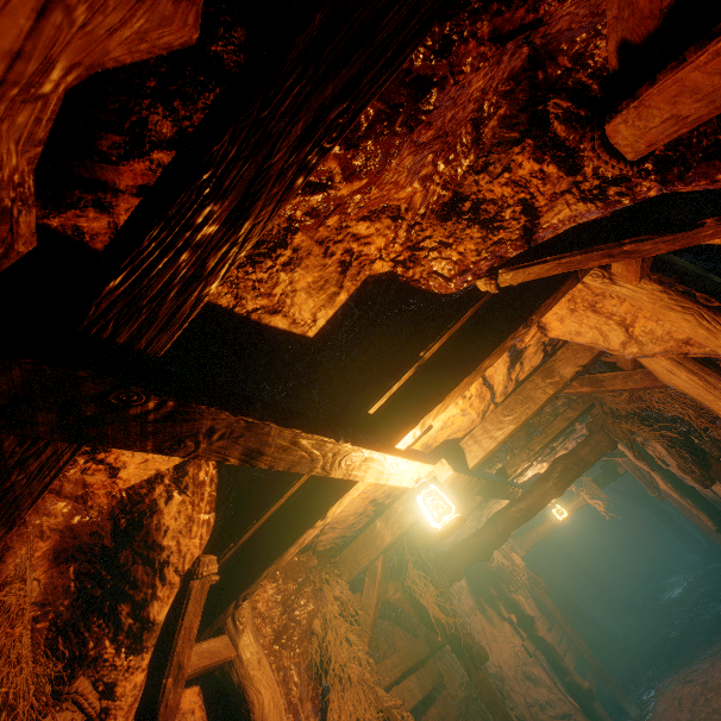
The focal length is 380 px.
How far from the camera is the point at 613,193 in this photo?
5.13 ft

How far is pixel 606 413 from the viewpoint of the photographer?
4420mm

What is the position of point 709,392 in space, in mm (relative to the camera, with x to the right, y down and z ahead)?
(2620, 235, 2857)

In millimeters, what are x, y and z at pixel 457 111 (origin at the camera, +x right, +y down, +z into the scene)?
(367, -943, 1430)

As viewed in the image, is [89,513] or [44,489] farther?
[89,513]

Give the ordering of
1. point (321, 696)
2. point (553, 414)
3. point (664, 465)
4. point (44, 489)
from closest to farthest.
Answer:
point (44, 489) < point (321, 696) < point (553, 414) < point (664, 465)

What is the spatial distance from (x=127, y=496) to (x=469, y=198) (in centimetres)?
247

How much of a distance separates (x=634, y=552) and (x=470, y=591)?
688 inches

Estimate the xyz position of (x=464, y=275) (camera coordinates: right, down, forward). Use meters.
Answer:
(0.59, -0.48, 2.14)

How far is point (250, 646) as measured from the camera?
317cm

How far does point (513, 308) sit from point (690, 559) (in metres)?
23.6

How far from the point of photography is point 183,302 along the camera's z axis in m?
1.22

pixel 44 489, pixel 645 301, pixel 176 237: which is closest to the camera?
pixel 176 237

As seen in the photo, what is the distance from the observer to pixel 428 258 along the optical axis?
2.06 metres

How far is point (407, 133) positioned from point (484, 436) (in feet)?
10.9

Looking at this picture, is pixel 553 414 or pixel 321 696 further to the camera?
pixel 553 414

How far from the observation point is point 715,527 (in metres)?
7.07

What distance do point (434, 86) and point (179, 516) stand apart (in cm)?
259

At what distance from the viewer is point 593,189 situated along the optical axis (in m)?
1.59

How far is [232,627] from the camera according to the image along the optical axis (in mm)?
3189

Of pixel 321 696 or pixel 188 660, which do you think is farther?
pixel 321 696

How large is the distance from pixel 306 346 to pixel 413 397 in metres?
0.88

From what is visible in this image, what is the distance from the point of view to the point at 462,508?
18.7ft
